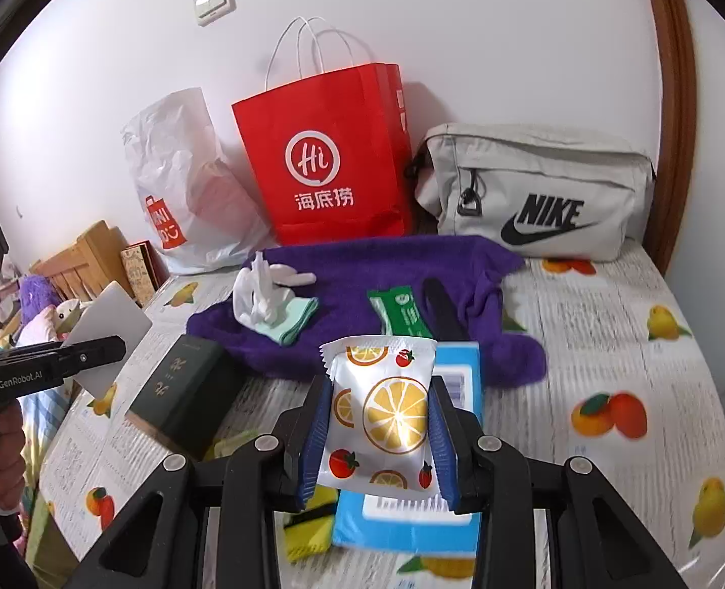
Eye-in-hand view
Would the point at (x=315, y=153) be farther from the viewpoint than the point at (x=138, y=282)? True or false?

false

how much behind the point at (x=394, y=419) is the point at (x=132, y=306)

8.9 cm

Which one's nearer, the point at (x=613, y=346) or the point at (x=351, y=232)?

the point at (x=613, y=346)

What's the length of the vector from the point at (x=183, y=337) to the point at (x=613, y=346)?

47.0 cm

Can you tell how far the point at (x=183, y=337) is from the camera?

30.3 cm

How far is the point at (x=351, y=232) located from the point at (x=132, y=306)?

33.3 cm

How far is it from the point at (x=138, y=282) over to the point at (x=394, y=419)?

102.7 cm

